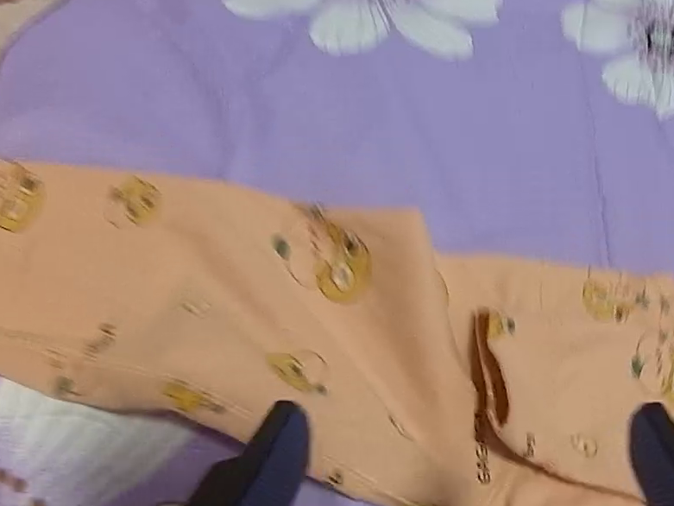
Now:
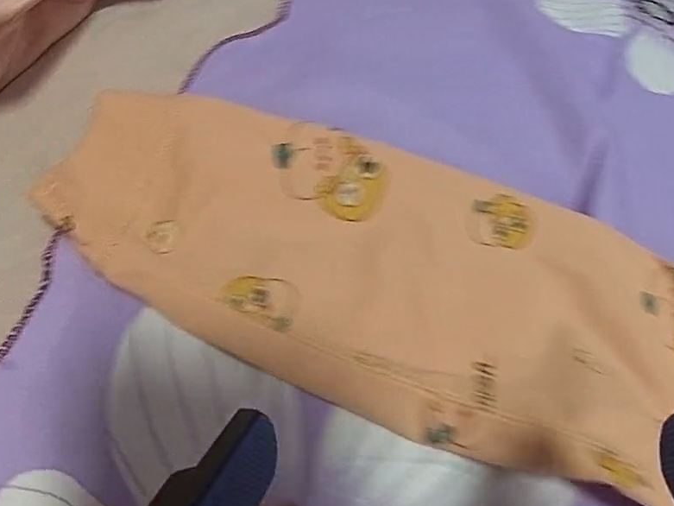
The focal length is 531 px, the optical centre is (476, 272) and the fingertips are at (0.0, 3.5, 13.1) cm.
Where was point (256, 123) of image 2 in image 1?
out of view
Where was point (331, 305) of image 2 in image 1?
out of view
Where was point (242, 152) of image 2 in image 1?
out of view
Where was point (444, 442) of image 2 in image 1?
[67, 393]
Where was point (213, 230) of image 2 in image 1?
out of view
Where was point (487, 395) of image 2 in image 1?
[96, 349]
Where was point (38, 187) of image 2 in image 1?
out of view
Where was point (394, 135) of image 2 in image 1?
[60, 153]
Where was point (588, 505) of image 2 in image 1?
[202, 441]
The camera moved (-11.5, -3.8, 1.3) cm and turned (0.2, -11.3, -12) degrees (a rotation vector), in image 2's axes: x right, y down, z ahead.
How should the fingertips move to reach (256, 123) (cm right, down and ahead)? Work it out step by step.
Match in image 1: out of view, so can't triangulate
Depth ≈ 19.4 cm
Right of the camera ≈ -8.8 cm
Down from the camera ≈ -6.0 cm
From the fingertips = (right, down, depth) − fingertips = (-8.8, -6.0, 19.4) − (0.0, 3.5, 13.1) = (-8.8, -9.5, 6.3) cm
Between the fingers? no
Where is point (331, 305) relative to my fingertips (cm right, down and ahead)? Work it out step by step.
Match in image 1: out of view, so can't triangulate
Depth ≈ 17.5 cm
Right of the camera = (x − centre x) × depth ÷ focal length = (331 − 476) × 17.5 ÷ 531 = -4.8 cm
Down from the camera = (y − centre y) × depth ÷ focal length = (305 − 272) × 17.5 ÷ 531 = 1.1 cm
From the fingertips = (right, down, depth) − fingertips = (-4.8, 1.1, 17.5) − (0.0, 3.5, 13.1) = (-4.8, -2.4, 4.4) cm
Between the fingers? no
